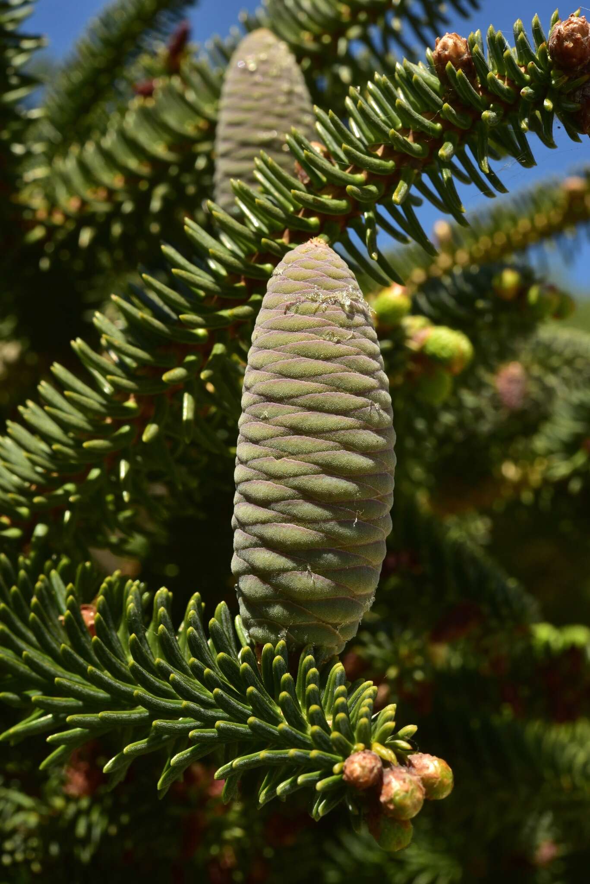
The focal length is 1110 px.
Of the small green cone bud at (257, 111) and the green pine cone at (313, 459), the camera is farther from the small green cone bud.
Side to side, the width of the green pine cone at (313, 459) is about 4.5 cm.
At full length, the green pine cone at (313, 459) measures close to 11.5 cm.
Along the camera's viewing axis, the brown bud at (401, 793) is 28.0 cm out.
The breadth of the cluster of brown bud at (396, 792) is about 2.4 cm.
In reality, the brown bud at (401, 793) is 1.1 cm wide.
